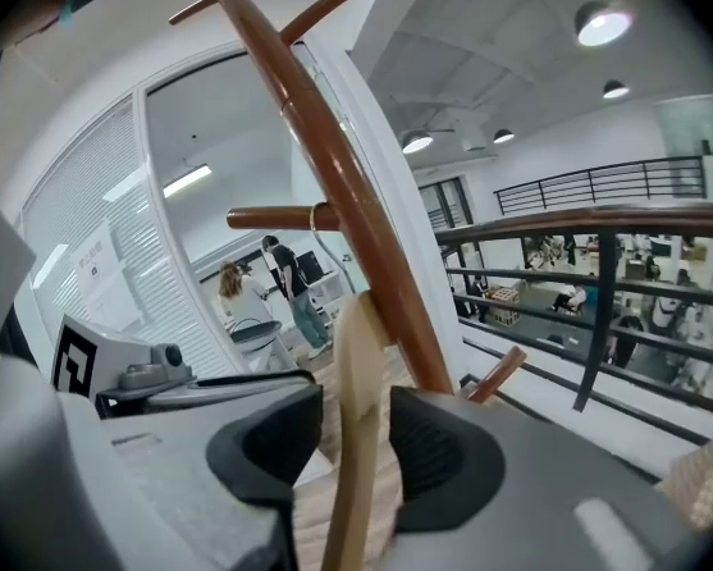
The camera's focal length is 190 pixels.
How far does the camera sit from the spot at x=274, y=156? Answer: 3.2 m
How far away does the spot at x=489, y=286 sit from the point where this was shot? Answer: 6.1 m
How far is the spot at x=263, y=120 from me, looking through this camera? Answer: 2.2 m
